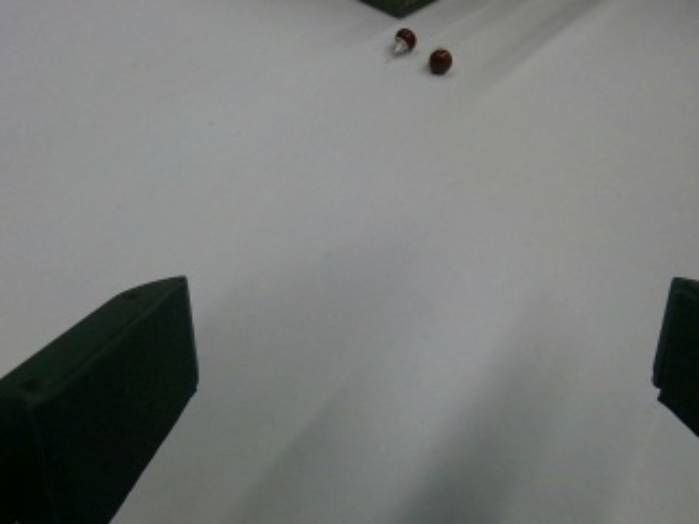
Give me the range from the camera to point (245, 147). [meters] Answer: Around 0.200 meters.
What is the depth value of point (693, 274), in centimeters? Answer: Around 16.7 centimeters.
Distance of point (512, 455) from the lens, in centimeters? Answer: Around 12.9 centimeters.
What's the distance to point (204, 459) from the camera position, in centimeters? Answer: Around 12.8 centimeters.
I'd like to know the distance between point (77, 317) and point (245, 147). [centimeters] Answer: Around 9.1 centimeters.
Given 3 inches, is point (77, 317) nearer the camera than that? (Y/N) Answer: N.
